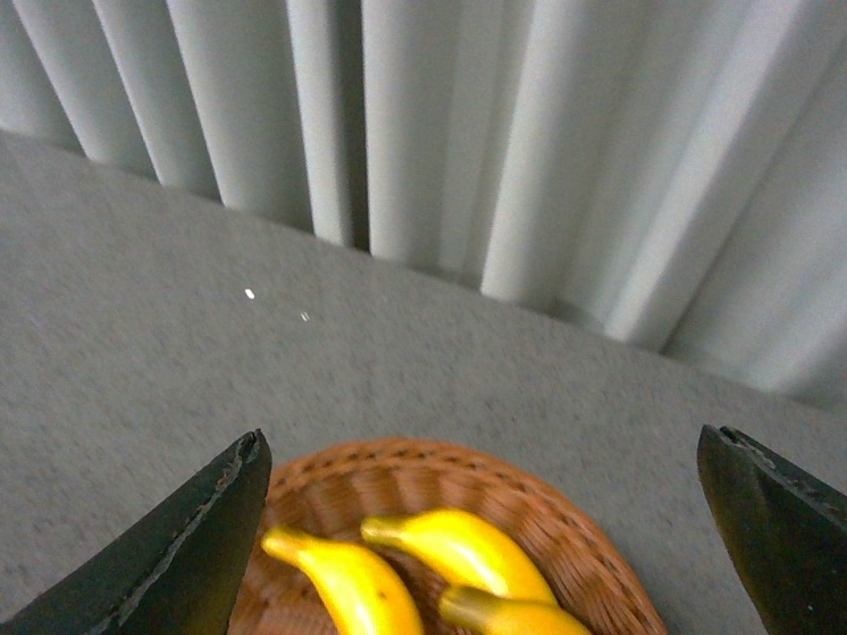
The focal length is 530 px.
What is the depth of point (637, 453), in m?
0.367
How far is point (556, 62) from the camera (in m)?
0.324
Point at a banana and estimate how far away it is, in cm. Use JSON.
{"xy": [365, 598], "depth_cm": 25.1}
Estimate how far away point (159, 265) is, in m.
0.484
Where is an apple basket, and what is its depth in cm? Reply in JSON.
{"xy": [322, 495], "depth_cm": 29.4}
